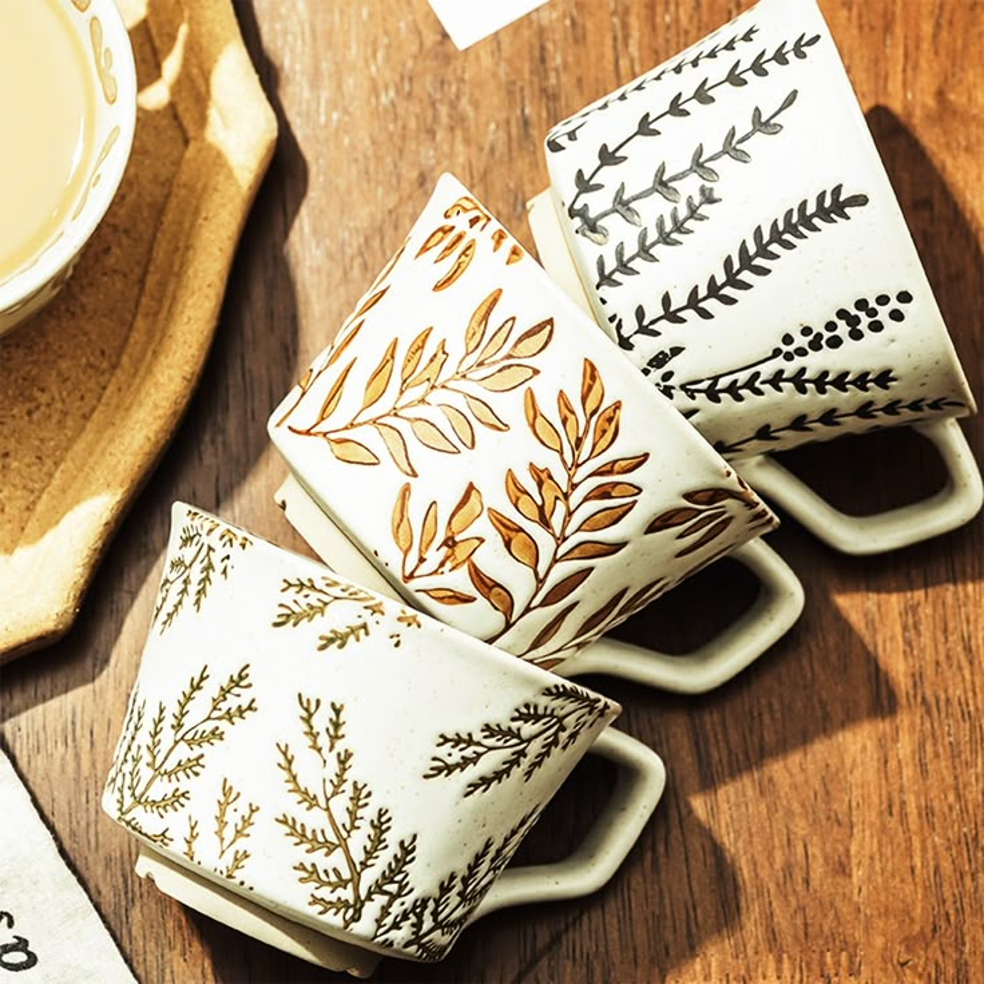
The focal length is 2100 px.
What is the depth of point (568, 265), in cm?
43.9
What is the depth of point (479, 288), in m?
0.412
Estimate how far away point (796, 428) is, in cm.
43.6
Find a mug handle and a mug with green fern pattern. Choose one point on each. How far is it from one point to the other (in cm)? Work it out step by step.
Mug handle: pixel (714, 650), depth ≈ 47.4 cm
Mug with green fern pattern: pixel (348, 760), depth ≈ 40.4 cm
Gap in the image plane ≈ 8.0 cm
Depth gap = 47.4 - 40.4 = 7.0 cm
Straight-line distance = √(gap in the image plane² + depth gap²) = √(8.0² + 7.0²) = 10.6 cm
